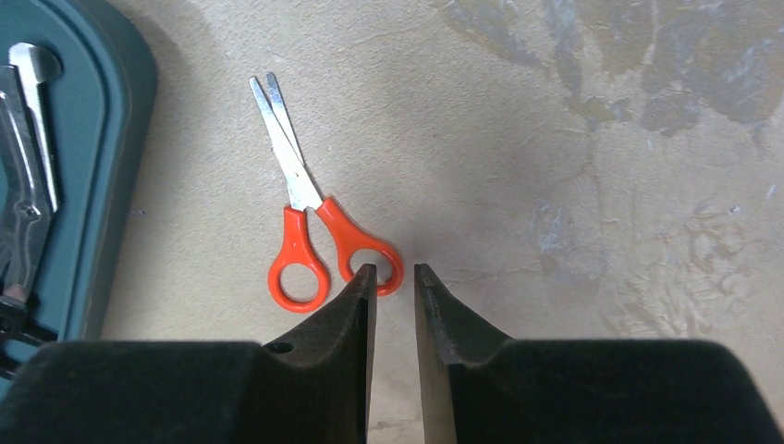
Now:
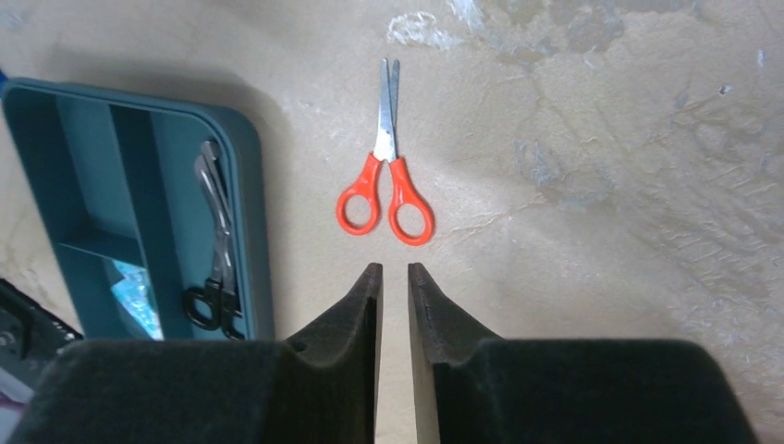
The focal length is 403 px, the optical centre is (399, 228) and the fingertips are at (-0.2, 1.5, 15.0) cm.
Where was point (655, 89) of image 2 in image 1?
[687, 190]
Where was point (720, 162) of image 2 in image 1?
[697, 269]
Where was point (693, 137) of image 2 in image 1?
[691, 242]
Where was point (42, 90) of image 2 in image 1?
out of view
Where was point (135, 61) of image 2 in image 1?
out of view
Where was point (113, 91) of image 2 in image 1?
out of view
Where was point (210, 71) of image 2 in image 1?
out of view
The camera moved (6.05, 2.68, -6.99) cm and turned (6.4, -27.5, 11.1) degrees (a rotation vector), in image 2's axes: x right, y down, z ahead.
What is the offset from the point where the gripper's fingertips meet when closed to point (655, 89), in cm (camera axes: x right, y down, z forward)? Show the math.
Same point in image 1: (687, 190)
Lens distortion: small
Without the rotation = (687, 190) rotated by (-6.4, 27.5, -11.1) degrees = (1151, 101)
Parallax in x = 1151 - 655 = 496 px
Pixels from centre = 1151 - 399 = 752 px
Depth = (focal length * move right - pixels from centre * move ahead) / parallax = (403 * 6.05 - 752 * (-6.99)) / 496 = (2438.15 - (-5256.48)) / 496 = 7694.63 / 496 = 15.5 cm
Right of the camera: about 10.0 cm
Down from the camera: about -5.4 cm
Offset = (right, down, depth) - fingertips = (10.0, -5.4, 15.5) - (-0.2, 1.5, 15.0) = (10.2, -6.9, 0.5) cm
Between the fingers? no
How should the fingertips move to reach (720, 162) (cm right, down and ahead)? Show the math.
Same point in image 1: (697, 269)
Lens distortion: small
Without the rotation = (697, 269) rotated by (-6.4, 27.5, -11.1) degrees = (1248, 231)
Parallax in x = 1248 - 720 = 528 px
Pixels from centre = 1248 - 399 = 849 px
Depth = (focal length * move right - pixels from centre * move ahead) / parallax = (403 * 6.05 - 849 * (-6.99)) / 528 = (2438.15 - (-5934.51)) / 528 = 8372.66 / 528 = 15.9 cm
Right of the camera: about 12.9 cm
Down from the camera: about -2.7 cm
Offset = (right, down, depth) - fingertips = (12.9, -2.7, 15.9) - (-0.2, 1.5, 15.0) = (13.1, -4.2, 0.9) cm
Between the fingers? no
